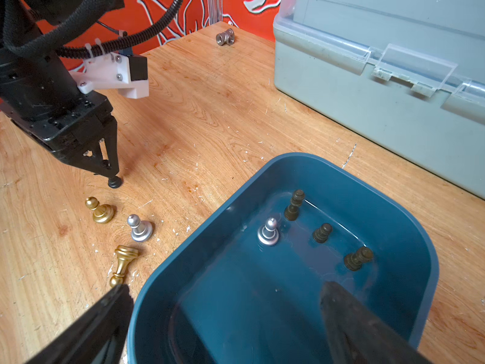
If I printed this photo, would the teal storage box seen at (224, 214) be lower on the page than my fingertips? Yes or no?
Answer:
No.
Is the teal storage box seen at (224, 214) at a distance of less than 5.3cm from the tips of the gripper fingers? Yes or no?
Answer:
No.
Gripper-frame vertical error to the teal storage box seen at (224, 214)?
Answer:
Down by 3.3cm.
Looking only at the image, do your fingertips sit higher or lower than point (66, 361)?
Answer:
Higher.
